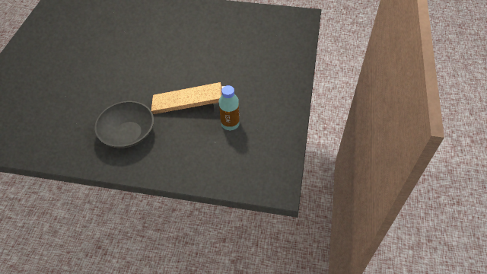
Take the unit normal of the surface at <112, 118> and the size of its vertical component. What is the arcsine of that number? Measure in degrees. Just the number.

48

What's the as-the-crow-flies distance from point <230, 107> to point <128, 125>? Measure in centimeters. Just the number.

29

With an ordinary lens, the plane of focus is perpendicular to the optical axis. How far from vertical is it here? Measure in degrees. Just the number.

53

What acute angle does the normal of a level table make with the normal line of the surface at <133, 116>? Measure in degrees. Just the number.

36

